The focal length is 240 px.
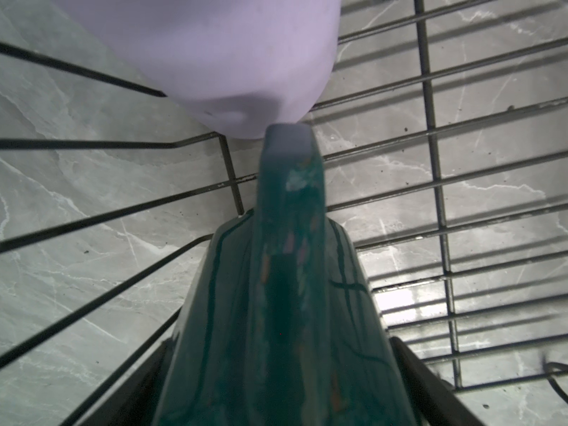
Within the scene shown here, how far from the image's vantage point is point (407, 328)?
16.7 cm

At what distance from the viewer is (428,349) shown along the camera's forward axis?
17.0cm

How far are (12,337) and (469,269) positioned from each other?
340mm

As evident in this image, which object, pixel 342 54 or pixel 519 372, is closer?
pixel 342 54

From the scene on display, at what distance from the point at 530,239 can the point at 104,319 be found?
30.1 cm

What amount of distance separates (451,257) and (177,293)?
19.0cm

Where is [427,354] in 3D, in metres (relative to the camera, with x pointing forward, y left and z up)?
(0.171, -0.105, -0.097)

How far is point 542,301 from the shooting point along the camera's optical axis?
16.0 cm

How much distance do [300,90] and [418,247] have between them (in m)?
0.123

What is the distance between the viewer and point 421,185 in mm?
148

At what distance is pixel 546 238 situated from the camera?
15.2 centimetres

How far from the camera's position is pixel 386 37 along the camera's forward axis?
13.6 cm

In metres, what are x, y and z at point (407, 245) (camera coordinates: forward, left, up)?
(0.157, -0.082, -0.021)

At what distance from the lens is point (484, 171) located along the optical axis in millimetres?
146

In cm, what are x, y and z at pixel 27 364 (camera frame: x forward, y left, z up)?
(18.7, 20.2, -11.2)

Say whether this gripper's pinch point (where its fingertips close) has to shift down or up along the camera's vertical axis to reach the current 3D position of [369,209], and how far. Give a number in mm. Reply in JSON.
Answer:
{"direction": "up", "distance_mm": 54}

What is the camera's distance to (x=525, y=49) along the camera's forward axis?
11.7 centimetres

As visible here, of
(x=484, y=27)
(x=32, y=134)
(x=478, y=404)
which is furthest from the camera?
(x=478, y=404)

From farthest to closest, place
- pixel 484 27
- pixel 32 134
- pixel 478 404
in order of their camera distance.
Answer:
pixel 478 404, pixel 32 134, pixel 484 27

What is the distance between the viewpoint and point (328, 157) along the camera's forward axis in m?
0.147

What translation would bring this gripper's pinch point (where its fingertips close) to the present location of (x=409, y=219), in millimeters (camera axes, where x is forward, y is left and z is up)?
(60, -82, 48)

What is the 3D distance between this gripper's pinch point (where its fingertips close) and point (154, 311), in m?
0.125

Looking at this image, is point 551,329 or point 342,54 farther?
point 551,329

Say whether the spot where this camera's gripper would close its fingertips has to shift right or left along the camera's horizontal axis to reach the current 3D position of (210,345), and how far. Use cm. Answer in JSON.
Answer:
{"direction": "left", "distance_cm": 1.7}

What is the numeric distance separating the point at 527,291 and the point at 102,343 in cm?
30.8

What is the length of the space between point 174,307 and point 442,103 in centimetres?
21.7

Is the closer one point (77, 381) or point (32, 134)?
point (32, 134)
